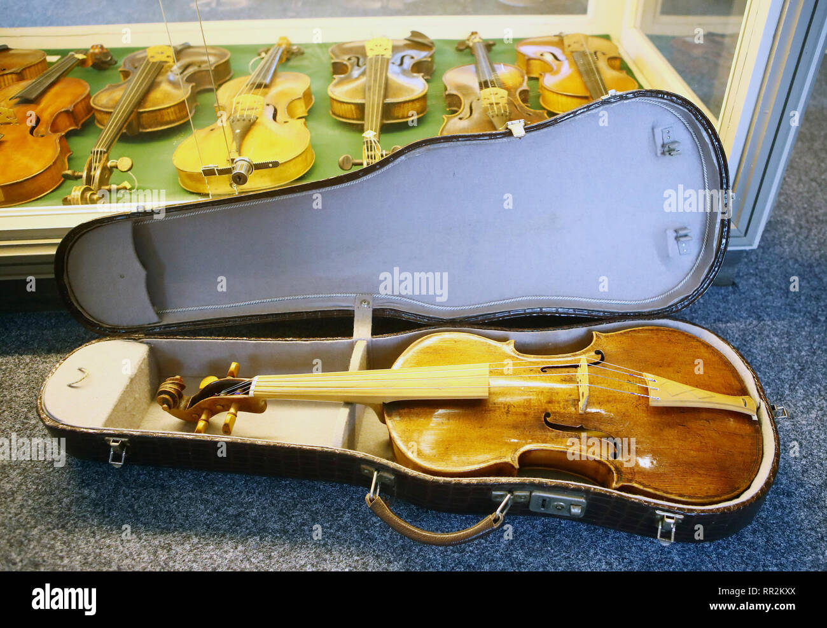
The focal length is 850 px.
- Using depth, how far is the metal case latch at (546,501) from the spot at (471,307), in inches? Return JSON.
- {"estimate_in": 10.8}
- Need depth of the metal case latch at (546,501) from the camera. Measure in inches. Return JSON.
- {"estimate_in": 33.5}
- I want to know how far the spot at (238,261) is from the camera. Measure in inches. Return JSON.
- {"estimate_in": 40.1}
